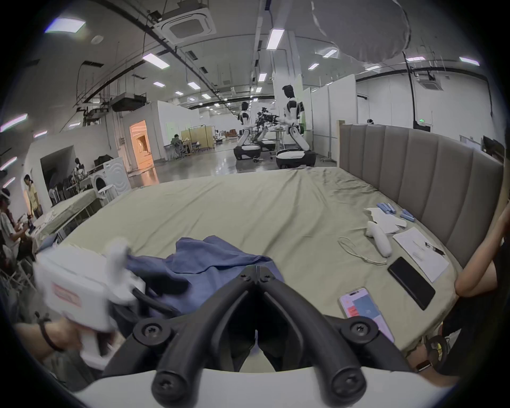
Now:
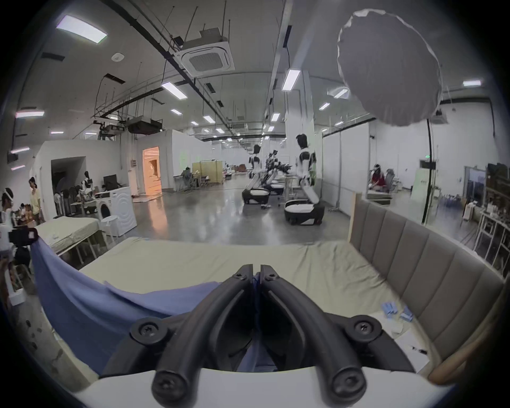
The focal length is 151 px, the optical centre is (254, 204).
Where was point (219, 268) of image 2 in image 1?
[211, 188]
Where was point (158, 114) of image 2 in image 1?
[141, 89]
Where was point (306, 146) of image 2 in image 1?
[293, 96]
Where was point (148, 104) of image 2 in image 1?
[130, 80]
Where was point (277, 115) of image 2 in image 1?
[264, 75]
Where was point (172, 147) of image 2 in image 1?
[159, 118]
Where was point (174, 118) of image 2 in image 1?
[157, 91]
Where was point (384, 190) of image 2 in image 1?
hidden
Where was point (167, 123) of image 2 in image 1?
[151, 96]
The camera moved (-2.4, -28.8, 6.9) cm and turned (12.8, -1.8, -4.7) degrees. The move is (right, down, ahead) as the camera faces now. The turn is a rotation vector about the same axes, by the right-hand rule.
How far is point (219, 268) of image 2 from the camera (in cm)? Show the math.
Same point in image 1: (211, 188)
Lens distortion: too large to triangulate
Estimated depth ≈ 81.4 cm
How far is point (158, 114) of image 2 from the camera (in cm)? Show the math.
Same point in image 1: (141, 89)
Lens distortion: too large to triangulate
Estimated depth ≈ 603.5 cm
